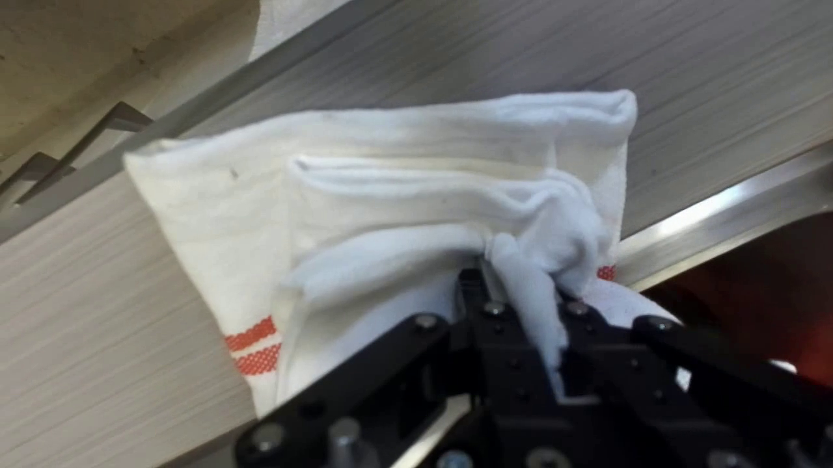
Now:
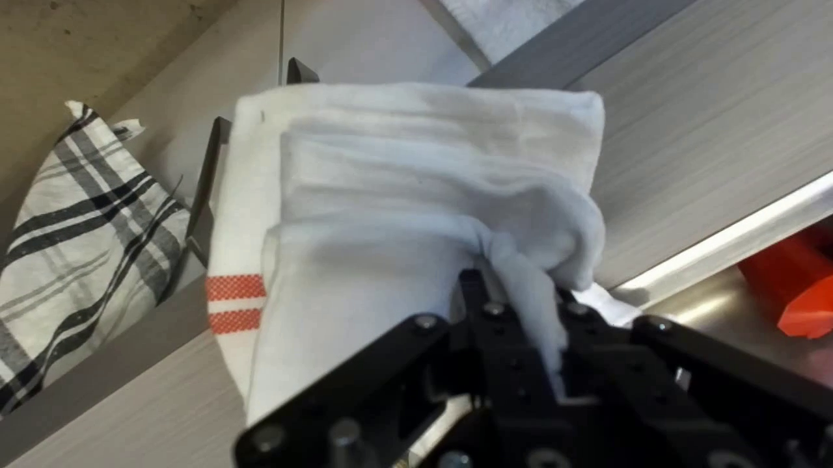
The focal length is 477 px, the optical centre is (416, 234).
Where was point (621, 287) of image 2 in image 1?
hidden
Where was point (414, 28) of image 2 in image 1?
hidden
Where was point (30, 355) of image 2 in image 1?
out of view
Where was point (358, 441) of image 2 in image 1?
on the gripper
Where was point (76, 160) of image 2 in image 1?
out of view
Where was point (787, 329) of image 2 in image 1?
hidden
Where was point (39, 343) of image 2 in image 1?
out of view
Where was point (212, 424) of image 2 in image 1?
out of view
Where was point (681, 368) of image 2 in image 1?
on the gripper
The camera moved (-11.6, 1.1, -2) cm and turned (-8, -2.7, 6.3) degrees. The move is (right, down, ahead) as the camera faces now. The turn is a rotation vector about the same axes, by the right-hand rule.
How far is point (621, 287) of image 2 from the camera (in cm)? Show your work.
Match in image 1: hidden, so can't triangulate
Depth by eye ~ 22.8 cm
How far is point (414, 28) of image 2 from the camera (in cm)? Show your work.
Match in image 1: hidden, so can't triangulate
Depth by eye ~ 33.9 cm
